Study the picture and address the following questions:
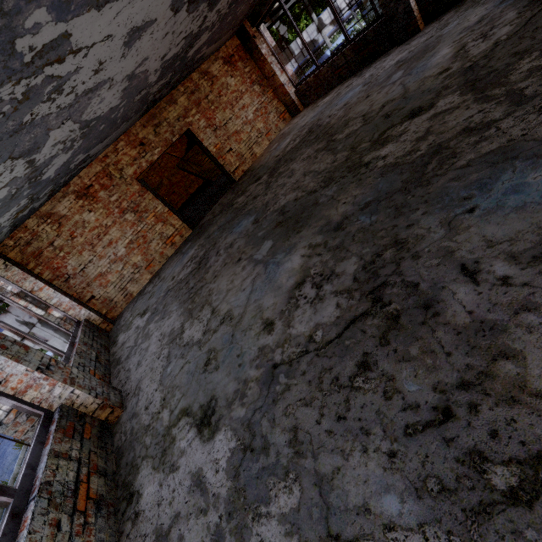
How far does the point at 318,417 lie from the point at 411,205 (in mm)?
1994

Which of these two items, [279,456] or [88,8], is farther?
[88,8]

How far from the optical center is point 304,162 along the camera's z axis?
566 centimetres

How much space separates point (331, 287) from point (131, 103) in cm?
663

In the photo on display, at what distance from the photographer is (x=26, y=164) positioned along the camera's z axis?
14.5 ft

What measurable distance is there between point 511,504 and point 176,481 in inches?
87.1

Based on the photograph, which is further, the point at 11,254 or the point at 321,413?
the point at 11,254

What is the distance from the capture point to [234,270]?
433cm

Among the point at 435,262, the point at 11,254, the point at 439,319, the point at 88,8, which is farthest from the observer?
the point at 11,254

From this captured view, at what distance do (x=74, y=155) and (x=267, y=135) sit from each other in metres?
6.41

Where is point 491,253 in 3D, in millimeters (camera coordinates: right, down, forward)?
(1385, -109, 1701)

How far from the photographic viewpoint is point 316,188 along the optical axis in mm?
4297

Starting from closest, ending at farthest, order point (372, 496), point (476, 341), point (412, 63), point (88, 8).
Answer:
point (372, 496) < point (476, 341) < point (88, 8) < point (412, 63)

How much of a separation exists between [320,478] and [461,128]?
3362 millimetres

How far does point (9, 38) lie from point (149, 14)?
2268mm

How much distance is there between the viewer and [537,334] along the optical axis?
1291 mm

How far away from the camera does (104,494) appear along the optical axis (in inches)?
98.8

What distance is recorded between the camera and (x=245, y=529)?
5.24 ft

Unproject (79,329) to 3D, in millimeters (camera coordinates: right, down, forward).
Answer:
(-4493, 1379, 6348)

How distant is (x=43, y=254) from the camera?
704 centimetres

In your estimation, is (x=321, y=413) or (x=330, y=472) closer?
(x=330, y=472)

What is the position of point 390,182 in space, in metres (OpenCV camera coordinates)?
(1.32, -0.98, 2.99)

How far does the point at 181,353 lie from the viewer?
3646 millimetres
